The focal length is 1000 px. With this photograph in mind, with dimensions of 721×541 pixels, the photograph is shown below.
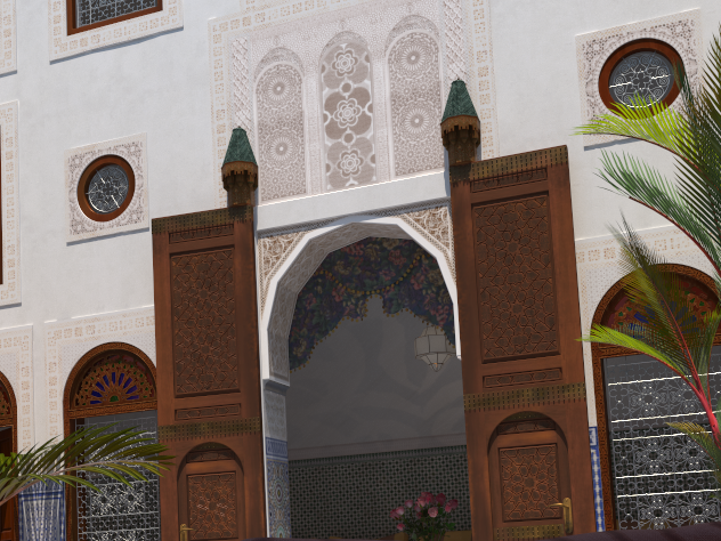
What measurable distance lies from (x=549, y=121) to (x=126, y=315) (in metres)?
2.48

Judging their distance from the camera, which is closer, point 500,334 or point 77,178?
point 500,334

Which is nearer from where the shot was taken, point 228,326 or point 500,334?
point 500,334

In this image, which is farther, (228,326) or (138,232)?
(138,232)

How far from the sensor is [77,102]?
606 cm

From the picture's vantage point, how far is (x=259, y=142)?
5.55 meters

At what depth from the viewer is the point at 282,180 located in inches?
215

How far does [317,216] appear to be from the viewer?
5.31m

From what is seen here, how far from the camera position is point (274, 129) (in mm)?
5542

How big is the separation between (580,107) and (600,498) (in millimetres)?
1862

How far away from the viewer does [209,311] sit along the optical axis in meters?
5.33

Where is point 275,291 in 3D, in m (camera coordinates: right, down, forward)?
(-0.45, 0.11, 5.31)

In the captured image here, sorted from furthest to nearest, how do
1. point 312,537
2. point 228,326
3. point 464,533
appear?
point 312,537 > point 464,533 > point 228,326

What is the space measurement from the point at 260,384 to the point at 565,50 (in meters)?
2.22

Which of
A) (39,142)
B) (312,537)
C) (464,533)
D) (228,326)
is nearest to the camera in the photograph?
(228,326)

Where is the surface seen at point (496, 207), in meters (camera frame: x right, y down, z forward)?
(0.66, -0.30, 4.93)

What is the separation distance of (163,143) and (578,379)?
2.70 m

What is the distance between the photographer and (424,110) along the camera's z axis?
526 cm

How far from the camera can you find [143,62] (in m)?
5.96

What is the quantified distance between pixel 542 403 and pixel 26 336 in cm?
303

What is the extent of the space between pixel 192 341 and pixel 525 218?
1.84 metres

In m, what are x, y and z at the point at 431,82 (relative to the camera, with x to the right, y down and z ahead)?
(0.36, -0.93, 5.28)

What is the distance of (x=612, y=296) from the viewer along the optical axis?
15.4 ft
